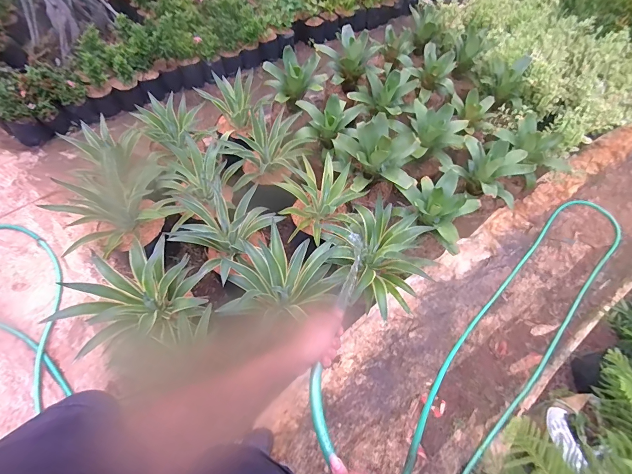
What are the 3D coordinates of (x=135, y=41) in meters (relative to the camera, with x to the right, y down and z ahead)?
(-1.027, -1.116, 1.932)

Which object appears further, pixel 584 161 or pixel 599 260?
pixel 584 161

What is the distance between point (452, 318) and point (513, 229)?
65.9cm

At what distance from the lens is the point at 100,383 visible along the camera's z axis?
52.35 inches

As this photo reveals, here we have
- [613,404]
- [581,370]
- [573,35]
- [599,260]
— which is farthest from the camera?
[573,35]

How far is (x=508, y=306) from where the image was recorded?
1.62m

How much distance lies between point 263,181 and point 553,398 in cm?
147.0

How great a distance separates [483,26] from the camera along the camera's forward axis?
2152mm

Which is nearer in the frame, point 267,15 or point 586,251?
point 586,251

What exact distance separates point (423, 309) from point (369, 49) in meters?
1.42

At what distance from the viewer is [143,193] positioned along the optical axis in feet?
4.36

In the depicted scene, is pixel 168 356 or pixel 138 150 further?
pixel 138 150

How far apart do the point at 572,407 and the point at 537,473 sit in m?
0.56

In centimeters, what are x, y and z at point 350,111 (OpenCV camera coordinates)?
(16.4, -60.0, 162.5)

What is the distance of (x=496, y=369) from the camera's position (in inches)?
57.57

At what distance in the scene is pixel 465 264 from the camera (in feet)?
5.57

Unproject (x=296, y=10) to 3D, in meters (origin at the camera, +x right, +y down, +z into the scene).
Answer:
(-0.138, -1.568, 2.350)

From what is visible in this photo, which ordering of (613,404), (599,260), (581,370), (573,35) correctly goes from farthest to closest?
1. (573,35)
2. (599,260)
3. (581,370)
4. (613,404)

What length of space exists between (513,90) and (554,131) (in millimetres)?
368

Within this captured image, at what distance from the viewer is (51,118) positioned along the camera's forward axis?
6.053ft

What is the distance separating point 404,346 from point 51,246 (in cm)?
166.3

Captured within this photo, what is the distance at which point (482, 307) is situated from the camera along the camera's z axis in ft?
5.26

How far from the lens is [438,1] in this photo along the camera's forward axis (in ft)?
7.00
